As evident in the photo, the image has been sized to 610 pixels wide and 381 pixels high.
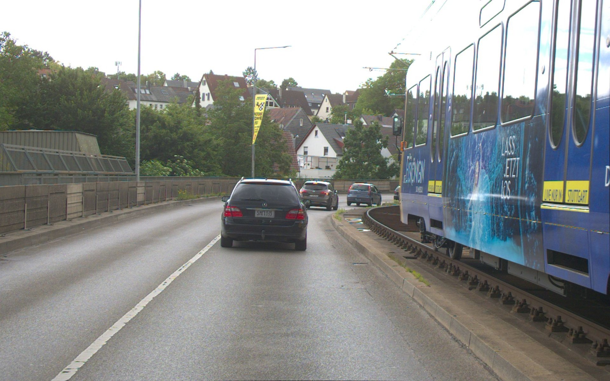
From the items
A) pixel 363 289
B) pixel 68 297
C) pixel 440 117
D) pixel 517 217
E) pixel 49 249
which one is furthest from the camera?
pixel 49 249

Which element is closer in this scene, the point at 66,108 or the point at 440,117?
the point at 440,117

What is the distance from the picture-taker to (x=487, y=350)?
902 cm

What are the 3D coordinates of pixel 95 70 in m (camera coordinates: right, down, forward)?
(-14.88, -8.23, 77.97)

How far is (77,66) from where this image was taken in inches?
2908

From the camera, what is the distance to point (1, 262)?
17659mm

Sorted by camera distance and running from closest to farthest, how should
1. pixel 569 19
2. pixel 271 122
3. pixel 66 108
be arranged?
pixel 569 19, pixel 66 108, pixel 271 122

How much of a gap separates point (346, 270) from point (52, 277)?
5.02m

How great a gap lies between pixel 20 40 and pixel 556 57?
6643 cm

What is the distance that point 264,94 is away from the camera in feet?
255

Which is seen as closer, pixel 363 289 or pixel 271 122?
pixel 363 289

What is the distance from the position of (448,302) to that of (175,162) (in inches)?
2628

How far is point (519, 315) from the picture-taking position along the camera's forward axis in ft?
38.6

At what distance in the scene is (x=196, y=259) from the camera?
19.4 meters

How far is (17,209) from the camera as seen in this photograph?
823 inches

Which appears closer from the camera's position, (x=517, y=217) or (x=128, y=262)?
(x=517, y=217)

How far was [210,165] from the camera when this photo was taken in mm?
78275

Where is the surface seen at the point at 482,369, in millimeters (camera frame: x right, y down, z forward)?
(1435, 1452, 8703)

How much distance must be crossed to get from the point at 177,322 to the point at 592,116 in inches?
198

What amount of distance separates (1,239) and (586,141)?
13.7 m

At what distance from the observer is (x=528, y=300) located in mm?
12502

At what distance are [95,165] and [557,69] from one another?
3090 cm

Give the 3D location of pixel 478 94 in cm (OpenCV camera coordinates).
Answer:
(212, -111, 1314)
